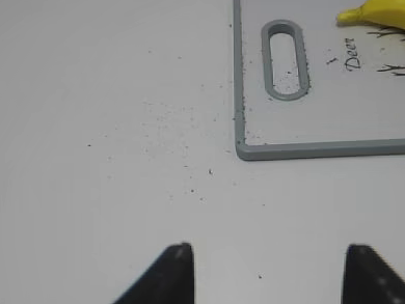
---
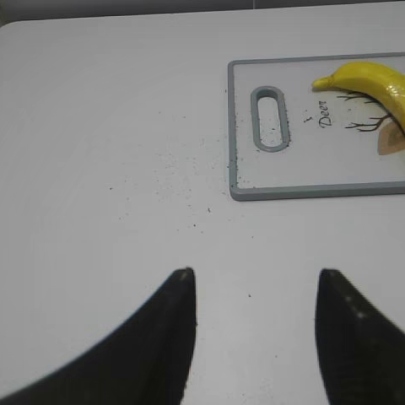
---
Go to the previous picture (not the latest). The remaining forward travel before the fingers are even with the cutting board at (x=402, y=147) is 0.28 metres.
